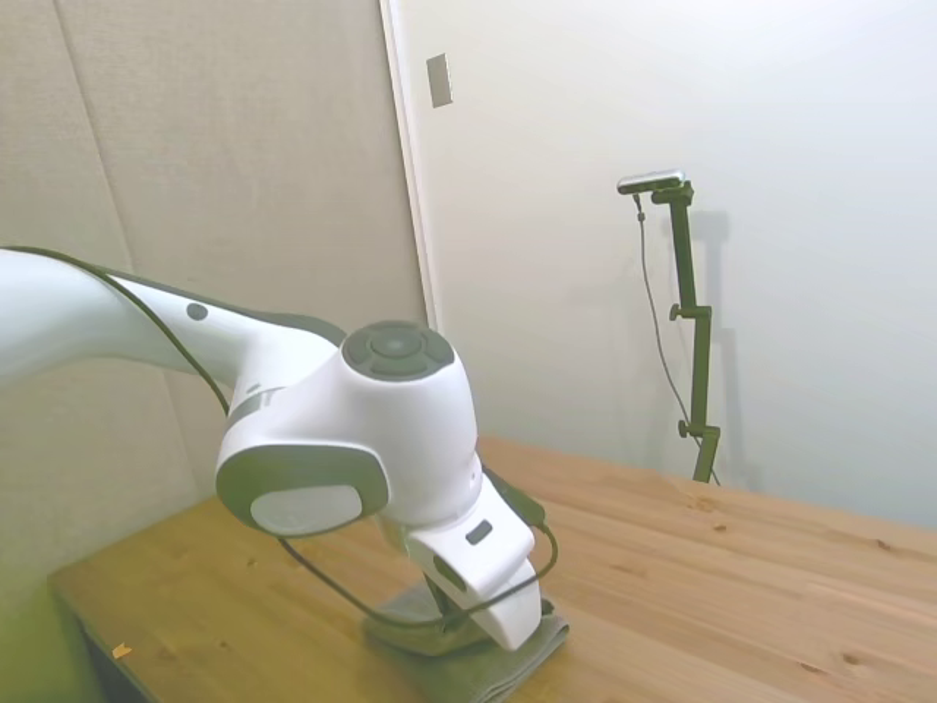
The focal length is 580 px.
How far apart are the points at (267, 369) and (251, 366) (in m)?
0.022
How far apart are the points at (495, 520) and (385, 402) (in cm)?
14.1
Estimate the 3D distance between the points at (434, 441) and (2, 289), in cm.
25.5
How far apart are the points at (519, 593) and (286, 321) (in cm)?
27.5
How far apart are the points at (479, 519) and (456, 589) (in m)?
0.088
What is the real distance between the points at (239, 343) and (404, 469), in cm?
16.7
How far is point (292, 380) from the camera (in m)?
0.400
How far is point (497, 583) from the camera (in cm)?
40.9
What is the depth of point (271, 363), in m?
0.417
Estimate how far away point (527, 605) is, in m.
0.435
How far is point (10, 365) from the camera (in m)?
0.325
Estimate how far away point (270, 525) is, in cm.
37.3
